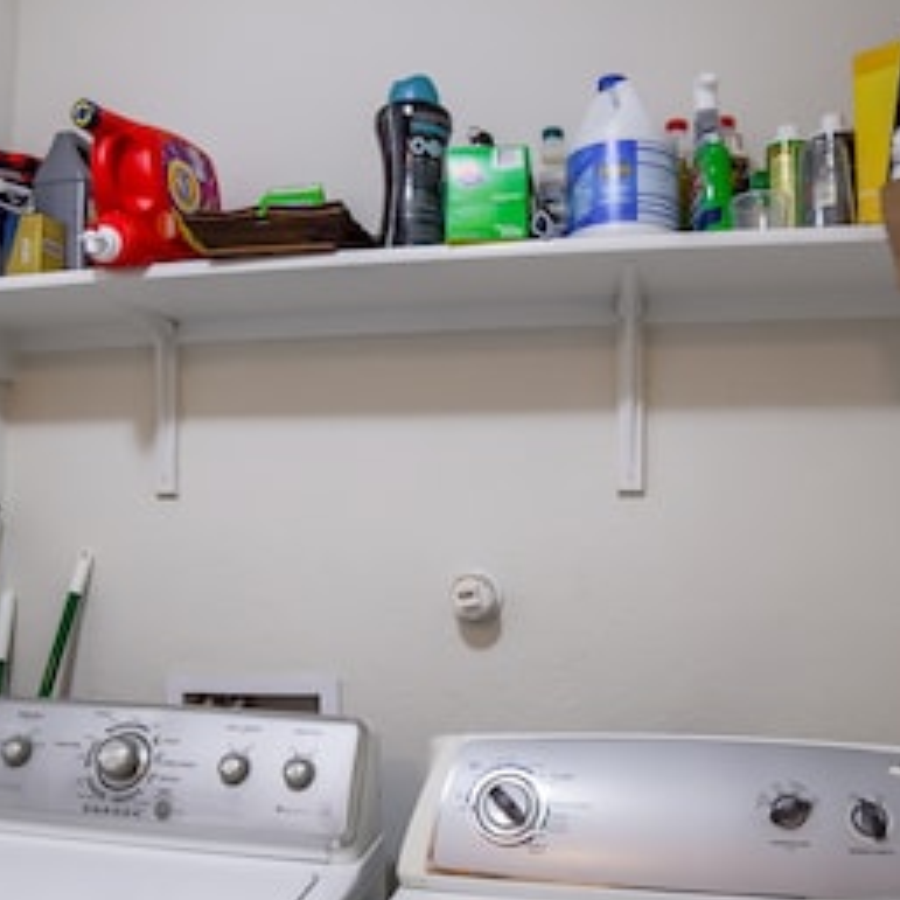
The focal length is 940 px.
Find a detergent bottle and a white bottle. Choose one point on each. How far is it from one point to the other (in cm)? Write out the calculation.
Detergent bottle: pixel (141, 187), depth ≈ 128.6 cm
White bottle: pixel (621, 166), depth ≈ 116.6 cm
Gap in the image plane ≈ 64.1 cm
Depth gap = 128.6 - 116.6 = 12.0 cm
Distance = sqrt(gap in the image plane^2 + depth gap^2) = sqrt(64.1^2 + 12.0^2) = 65.2 cm
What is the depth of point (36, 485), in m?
1.603
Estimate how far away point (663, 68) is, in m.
1.387
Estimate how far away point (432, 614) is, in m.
1.452
